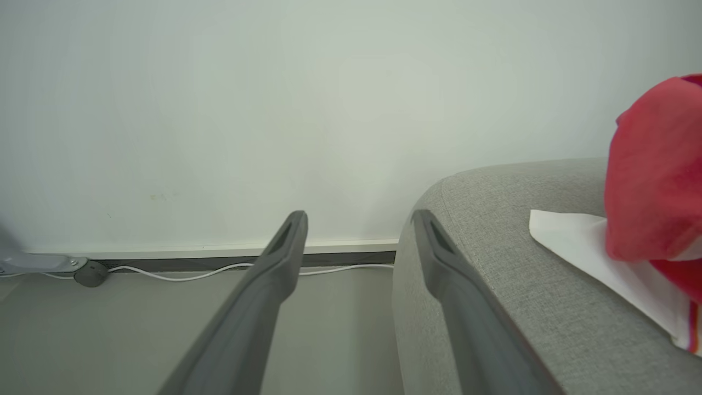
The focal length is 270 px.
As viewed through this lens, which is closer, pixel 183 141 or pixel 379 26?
pixel 379 26

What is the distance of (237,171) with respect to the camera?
18.23 inches

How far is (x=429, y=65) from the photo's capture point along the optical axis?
1.222ft

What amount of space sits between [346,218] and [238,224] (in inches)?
8.29

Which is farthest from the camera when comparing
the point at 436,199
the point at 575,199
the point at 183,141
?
the point at 183,141

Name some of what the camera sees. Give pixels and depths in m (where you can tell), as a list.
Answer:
- grey seat (520, 307): 0.162 m
- cable (177, 280)

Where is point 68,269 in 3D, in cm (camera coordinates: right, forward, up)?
(-57.9, 52.8, -14.8)

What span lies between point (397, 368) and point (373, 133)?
0.363 meters

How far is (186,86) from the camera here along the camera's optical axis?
38.2cm

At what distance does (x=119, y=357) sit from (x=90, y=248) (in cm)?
26.2

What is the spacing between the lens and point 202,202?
19.60 inches

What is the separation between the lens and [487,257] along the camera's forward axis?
0.197 metres

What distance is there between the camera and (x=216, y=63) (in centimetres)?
36.5

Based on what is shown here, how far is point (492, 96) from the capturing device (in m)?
0.397

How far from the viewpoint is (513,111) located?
16.05 inches

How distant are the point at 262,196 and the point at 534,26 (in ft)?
1.578

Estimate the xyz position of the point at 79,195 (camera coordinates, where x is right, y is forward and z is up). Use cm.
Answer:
(-49.9, 47.7, 0.3)

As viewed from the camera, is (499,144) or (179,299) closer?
(499,144)
